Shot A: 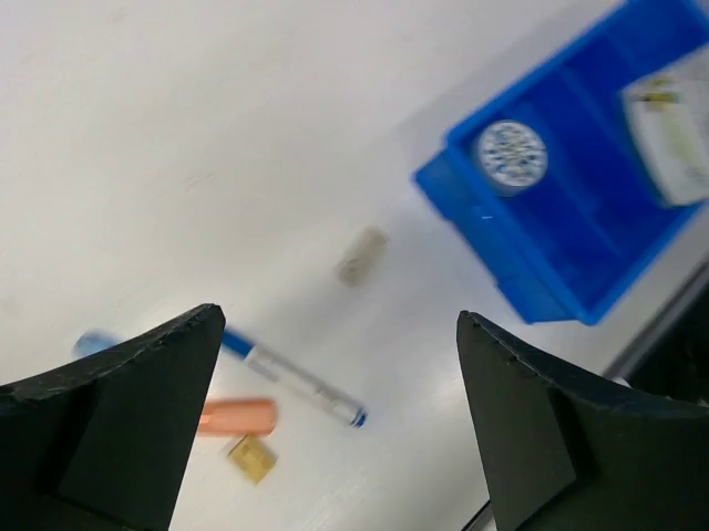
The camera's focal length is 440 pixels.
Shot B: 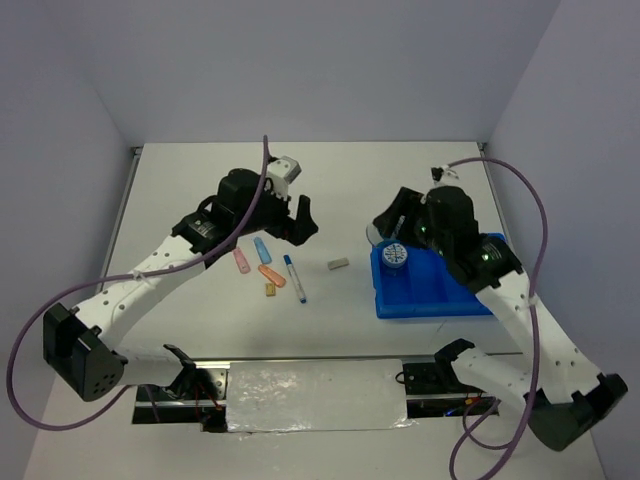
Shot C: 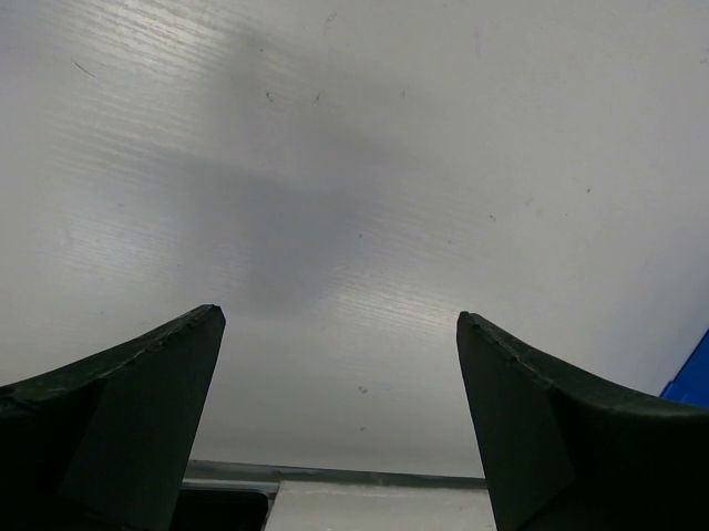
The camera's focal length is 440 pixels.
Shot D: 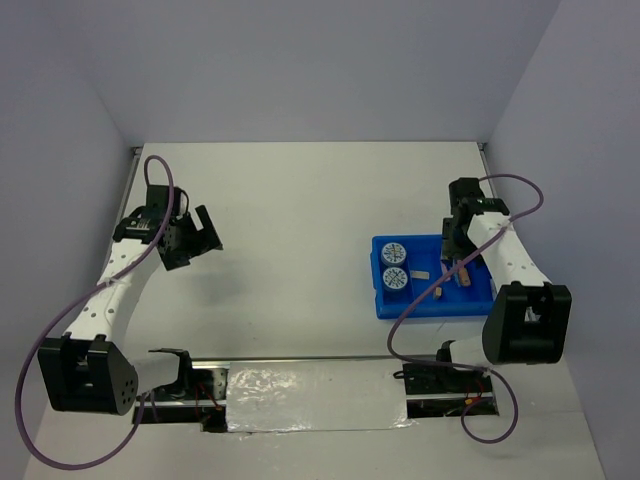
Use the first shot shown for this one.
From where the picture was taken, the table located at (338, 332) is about 0.383 m away.
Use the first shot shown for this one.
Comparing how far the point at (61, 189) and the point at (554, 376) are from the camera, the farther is the point at (61, 189).
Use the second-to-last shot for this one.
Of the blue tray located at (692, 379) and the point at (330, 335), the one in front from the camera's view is the point at (330, 335).
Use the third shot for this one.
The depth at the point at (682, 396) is 0.415 m.
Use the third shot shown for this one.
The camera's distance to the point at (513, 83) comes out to 0.265 m.
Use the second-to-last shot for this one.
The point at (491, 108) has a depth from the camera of 0.268 m.
